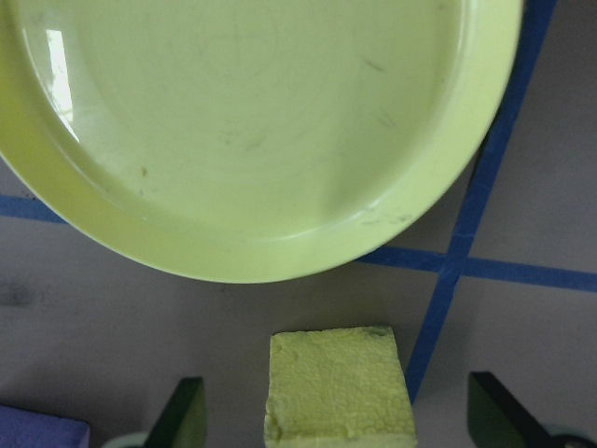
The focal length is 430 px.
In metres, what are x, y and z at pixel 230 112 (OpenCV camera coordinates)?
(-0.027, -0.042, 0.165)

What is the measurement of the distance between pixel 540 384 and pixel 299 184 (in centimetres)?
17.1

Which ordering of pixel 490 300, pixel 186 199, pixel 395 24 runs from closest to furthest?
pixel 395 24, pixel 186 199, pixel 490 300

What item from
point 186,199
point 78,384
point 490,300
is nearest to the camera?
point 186,199

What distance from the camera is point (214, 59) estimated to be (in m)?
0.16

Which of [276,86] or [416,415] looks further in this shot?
[416,415]

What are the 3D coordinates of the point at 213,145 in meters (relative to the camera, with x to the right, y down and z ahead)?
(-0.035, -0.031, 0.170)

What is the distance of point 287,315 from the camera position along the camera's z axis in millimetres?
208

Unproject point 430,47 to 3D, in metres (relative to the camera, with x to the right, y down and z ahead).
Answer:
(0.046, -0.063, 0.153)

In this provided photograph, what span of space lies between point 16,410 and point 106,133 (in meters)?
0.17

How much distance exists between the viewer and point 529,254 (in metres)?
0.19

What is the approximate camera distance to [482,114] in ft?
0.50

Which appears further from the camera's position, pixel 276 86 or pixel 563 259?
pixel 563 259

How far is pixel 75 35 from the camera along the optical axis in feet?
0.50

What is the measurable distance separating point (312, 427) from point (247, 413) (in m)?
0.09

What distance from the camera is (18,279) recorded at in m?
0.20

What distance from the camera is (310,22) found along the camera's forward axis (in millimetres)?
152

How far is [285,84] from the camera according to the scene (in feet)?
0.53

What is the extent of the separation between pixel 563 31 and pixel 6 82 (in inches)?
7.89

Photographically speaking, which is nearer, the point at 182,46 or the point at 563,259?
the point at 182,46

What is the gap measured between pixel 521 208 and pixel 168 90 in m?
0.15

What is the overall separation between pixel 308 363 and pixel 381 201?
0.262 ft

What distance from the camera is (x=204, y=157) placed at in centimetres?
17.2
